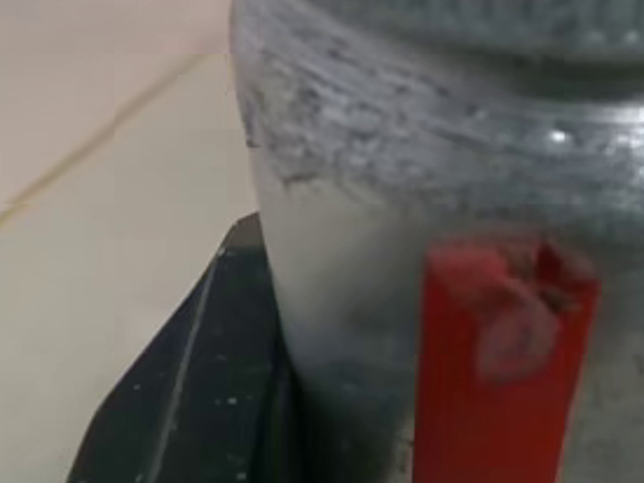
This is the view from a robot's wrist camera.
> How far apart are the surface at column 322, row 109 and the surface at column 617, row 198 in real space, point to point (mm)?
18 mm
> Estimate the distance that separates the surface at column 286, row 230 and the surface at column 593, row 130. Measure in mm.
21 mm
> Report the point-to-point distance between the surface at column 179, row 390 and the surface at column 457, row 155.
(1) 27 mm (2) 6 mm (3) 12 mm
1
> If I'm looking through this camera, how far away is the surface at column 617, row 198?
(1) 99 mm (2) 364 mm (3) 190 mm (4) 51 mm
4
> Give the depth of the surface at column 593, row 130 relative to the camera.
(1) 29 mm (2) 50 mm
2
